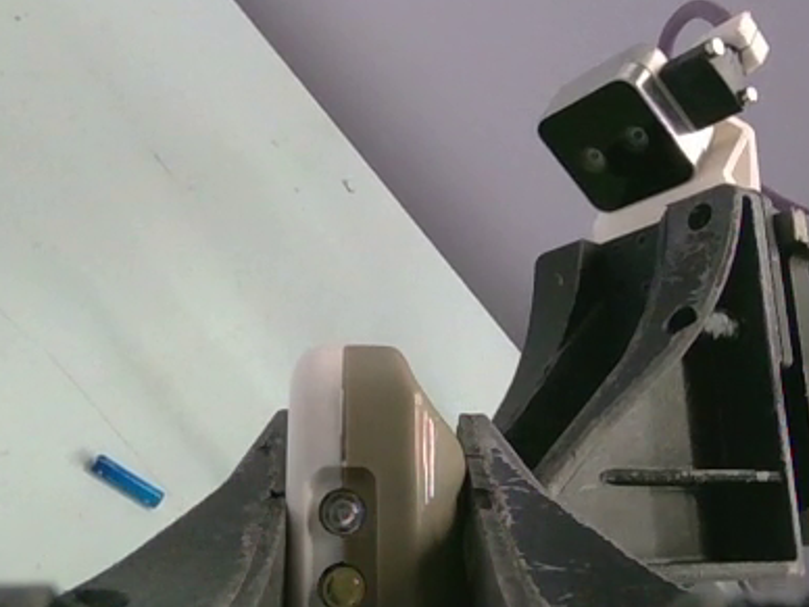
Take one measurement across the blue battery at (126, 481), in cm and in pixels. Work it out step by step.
True size ≈ 4.7 cm
Opposite edges: (90, 459), (161, 503)
Size in pixels = √((161 - 90)² + (503 - 459)²) = 84 px
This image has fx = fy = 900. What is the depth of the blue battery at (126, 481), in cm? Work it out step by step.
Distance = focal length × true size / size in pixels = 900 × 4.7 / 84 = 50.4 cm
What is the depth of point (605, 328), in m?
0.266
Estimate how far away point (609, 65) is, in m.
0.284
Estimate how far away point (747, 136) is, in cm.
27.9
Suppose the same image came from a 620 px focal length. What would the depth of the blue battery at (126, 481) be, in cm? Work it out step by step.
Distance = focal length × true size / size in pixels = 620 × 4.7 / 84 = 34.7 cm
